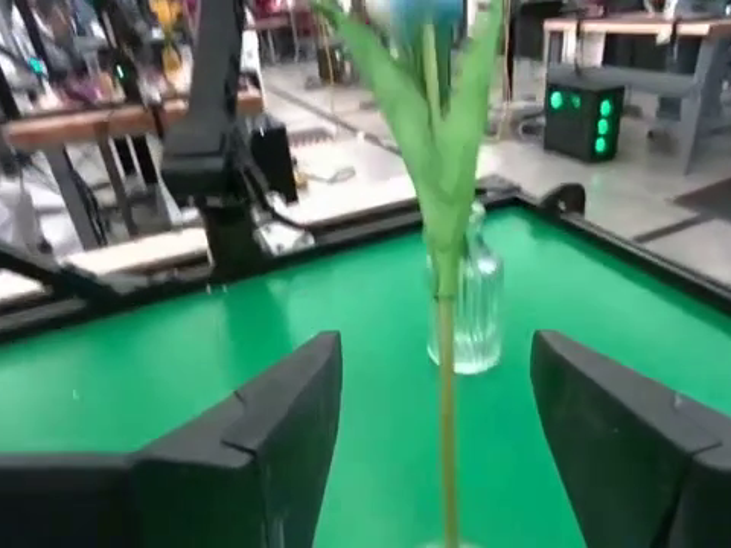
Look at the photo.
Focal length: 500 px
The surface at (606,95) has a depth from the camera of 2958 mm.
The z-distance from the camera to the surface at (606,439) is 76 mm.
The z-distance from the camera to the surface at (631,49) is 3129 mm.
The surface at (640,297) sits 458 mm from the camera.
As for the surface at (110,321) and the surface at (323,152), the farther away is the surface at (323,152).
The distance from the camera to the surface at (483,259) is 354 mm.
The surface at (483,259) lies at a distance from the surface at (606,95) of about 3153 mm.
